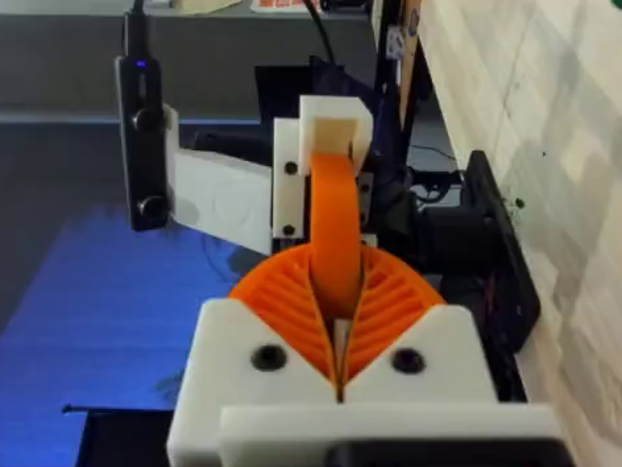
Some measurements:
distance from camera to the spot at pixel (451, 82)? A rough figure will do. approx. 602 mm
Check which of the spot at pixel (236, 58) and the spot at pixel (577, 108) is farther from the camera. the spot at pixel (236, 58)
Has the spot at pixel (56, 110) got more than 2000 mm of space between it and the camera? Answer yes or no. yes
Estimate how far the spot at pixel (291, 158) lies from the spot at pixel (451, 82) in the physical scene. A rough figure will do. approx. 406 mm
